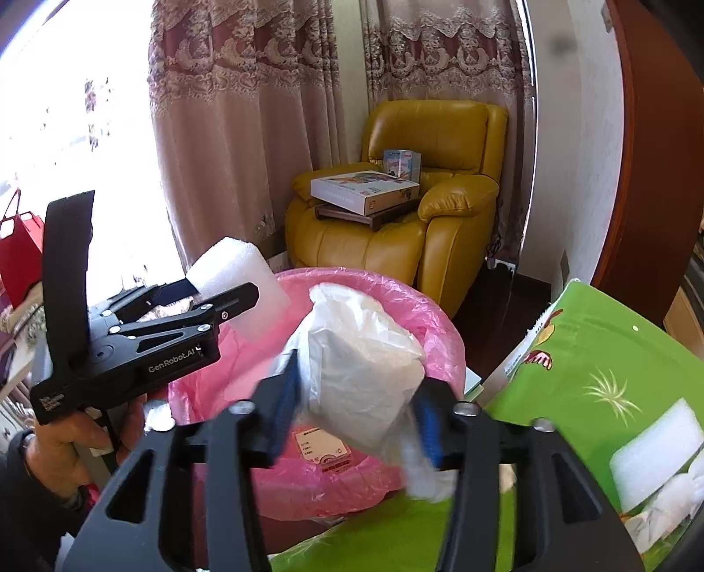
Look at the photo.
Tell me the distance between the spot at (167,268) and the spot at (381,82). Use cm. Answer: 171.8 cm
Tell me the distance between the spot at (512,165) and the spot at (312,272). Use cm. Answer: 150.4 cm
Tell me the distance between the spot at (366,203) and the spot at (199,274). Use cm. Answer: 81.1 cm
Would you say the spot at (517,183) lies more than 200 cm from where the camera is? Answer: no
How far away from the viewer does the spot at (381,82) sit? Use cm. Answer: 143.3 cm
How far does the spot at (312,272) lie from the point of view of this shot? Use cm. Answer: 30.8 cm
